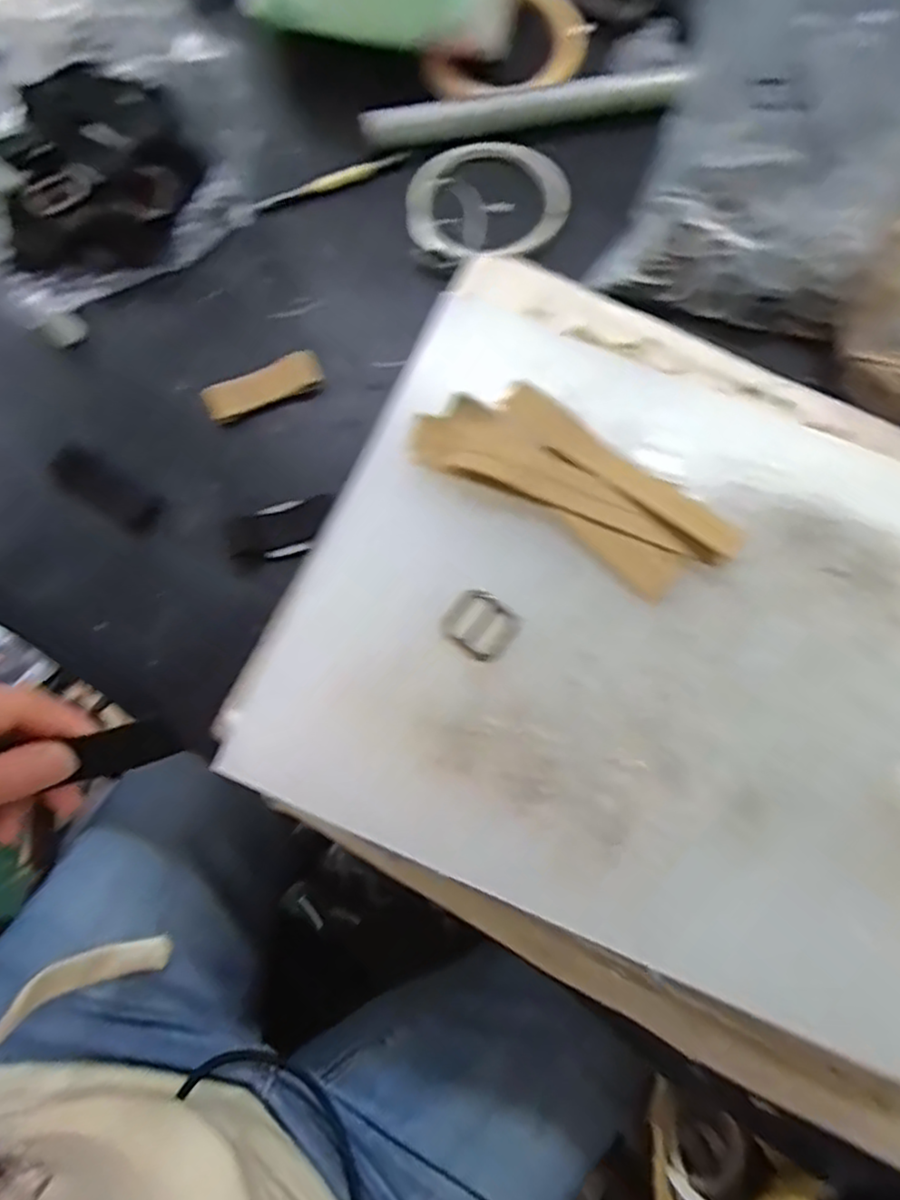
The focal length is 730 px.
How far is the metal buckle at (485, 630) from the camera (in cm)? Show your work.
Edges: (451, 604), (508, 646)
Real span ~ 3.2 cm
Span in the image = sqrt((508 - 451)**2 + (646 - 604)**2) = 71 px
Distance from the camera = focal length * real span / span in the image = 730 * 3.2 / 71 = 32.9 cm
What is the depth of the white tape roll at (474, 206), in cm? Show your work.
Edges: (404, 203), (572, 203)
Real span ~ 9.7 cm
Span in the image = 572 - 404 = 168 px
Distance from the camera = focal length * real span / span in the image = 730 * 9.7 / 168 = 42.1 cm
